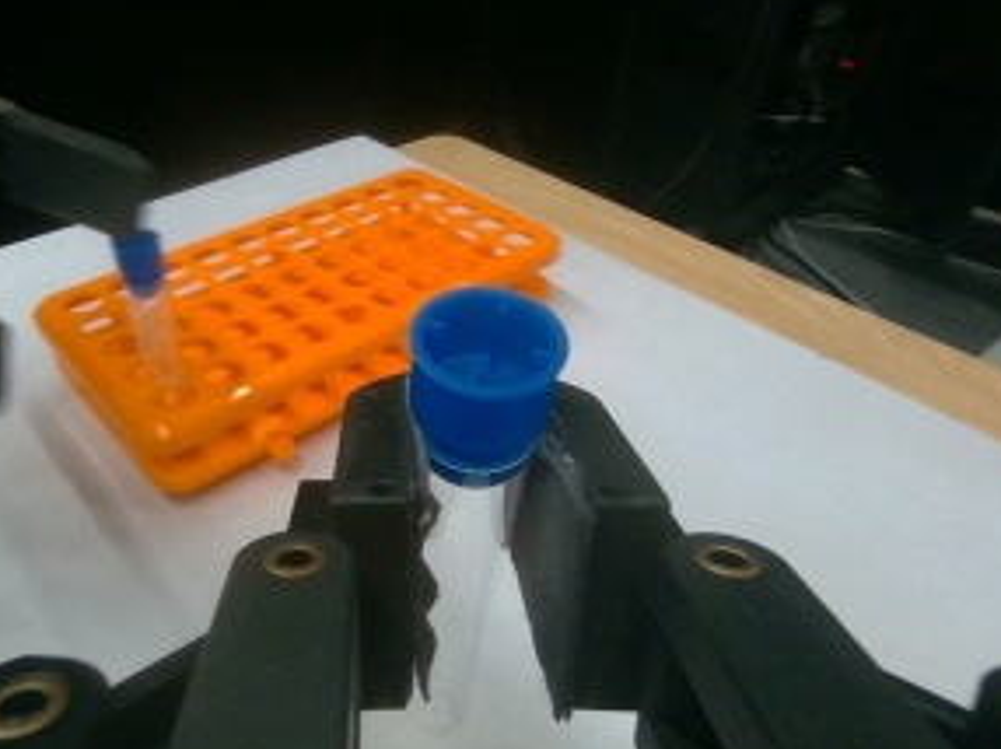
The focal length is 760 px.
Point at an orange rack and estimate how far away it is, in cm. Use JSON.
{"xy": [320, 316], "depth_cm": 34.4}
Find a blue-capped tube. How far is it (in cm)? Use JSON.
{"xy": [484, 491], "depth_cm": 8.8}
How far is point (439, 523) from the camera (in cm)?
9.0
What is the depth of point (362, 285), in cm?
37.4
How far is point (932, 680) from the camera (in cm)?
25.9
